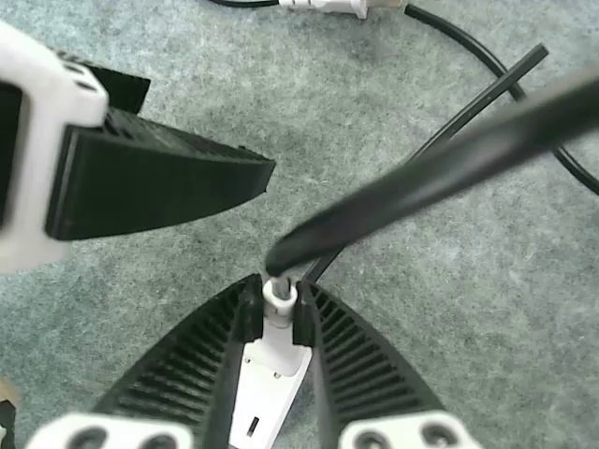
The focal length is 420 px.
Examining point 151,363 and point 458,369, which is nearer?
point 151,363

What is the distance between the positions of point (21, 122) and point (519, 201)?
0.558ft

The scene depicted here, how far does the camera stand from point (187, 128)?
0.187m

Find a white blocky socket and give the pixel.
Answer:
(270, 369)

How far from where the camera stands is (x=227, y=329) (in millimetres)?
107

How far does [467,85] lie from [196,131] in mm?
119

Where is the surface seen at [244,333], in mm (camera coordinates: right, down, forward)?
(-13, 30, 114)

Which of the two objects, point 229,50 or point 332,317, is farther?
point 229,50

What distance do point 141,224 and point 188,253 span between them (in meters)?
0.090

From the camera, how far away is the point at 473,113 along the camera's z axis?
180mm

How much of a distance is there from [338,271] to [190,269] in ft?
0.199

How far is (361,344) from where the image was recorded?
100 mm

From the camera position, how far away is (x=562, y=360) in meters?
0.161

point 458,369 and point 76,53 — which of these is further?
point 76,53

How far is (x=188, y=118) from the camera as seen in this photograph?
0.617 ft

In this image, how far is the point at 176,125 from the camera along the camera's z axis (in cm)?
18.6

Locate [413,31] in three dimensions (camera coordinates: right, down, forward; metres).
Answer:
(0.052, -0.083, 0.189)

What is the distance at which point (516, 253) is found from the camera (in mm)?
169
